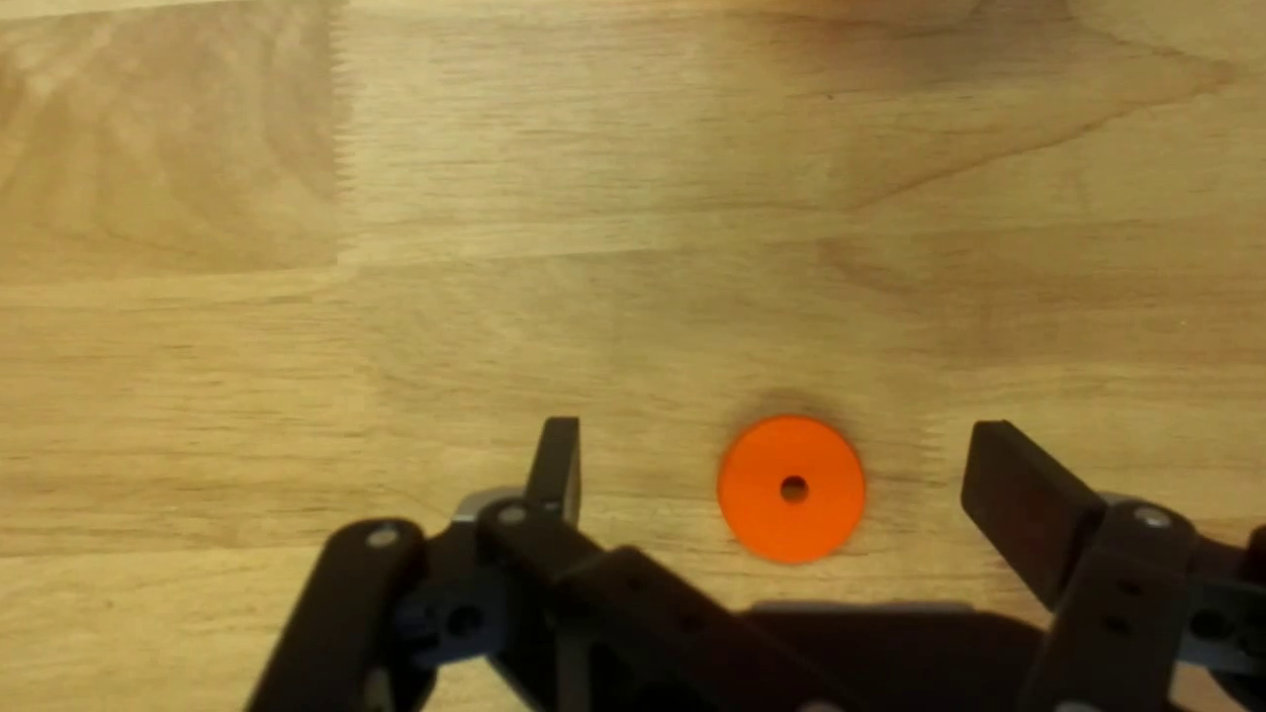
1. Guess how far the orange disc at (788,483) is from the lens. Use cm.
approximately 18.3 centimetres
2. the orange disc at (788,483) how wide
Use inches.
approximately 1.4 inches
